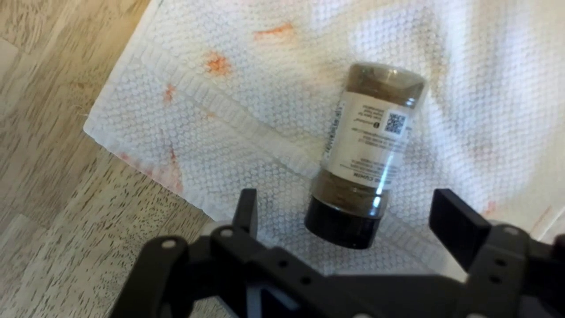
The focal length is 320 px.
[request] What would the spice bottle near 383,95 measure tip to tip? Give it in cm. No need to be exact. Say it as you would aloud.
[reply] Eleven centimetres
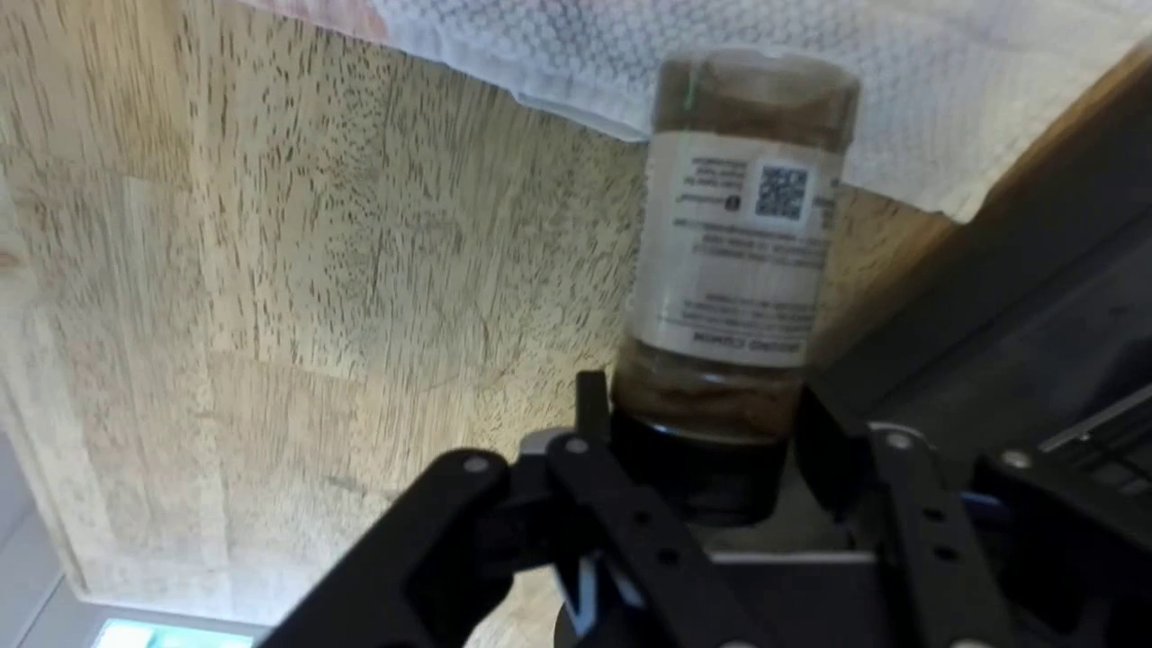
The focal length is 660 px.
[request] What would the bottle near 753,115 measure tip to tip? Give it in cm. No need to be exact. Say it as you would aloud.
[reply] Nine centimetres
